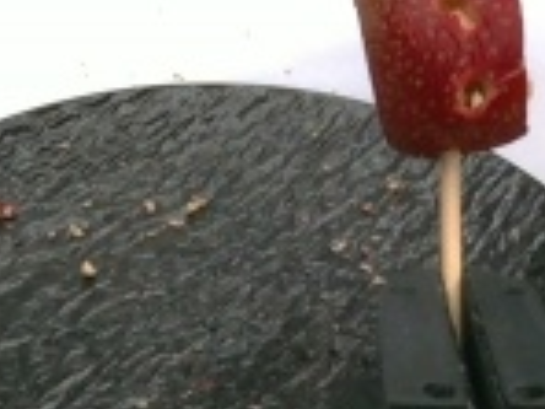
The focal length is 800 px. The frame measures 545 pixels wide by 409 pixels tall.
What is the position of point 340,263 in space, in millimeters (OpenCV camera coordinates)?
(20, 17, 223)

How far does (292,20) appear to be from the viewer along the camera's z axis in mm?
351

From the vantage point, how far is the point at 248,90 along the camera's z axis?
0.865 ft

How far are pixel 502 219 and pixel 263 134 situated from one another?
78 millimetres

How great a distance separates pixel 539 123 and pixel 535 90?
0.077 feet

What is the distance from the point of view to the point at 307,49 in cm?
33.2

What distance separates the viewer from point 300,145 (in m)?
0.25

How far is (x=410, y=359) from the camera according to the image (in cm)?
8.4

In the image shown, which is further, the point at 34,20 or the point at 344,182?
the point at 34,20

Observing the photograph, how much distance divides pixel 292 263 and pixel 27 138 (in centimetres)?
8.3

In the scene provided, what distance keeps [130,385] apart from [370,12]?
0.12 m

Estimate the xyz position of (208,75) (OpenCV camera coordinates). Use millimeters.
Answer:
(-23, -47, 311)

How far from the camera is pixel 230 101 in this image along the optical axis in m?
0.26

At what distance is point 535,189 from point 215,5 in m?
0.18

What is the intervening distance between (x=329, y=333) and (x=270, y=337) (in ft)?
0.05

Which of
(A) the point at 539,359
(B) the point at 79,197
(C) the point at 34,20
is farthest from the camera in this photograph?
(C) the point at 34,20

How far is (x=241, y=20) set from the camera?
1.139ft

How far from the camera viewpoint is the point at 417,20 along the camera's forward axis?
0.09 meters

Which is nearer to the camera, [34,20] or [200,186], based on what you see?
[200,186]

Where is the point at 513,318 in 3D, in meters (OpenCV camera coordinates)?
(0.028, 0.013, 0.089)

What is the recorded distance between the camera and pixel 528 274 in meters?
0.21

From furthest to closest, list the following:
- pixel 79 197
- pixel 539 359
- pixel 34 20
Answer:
1. pixel 34 20
2. pixel 79 197
3. pixel 539 359
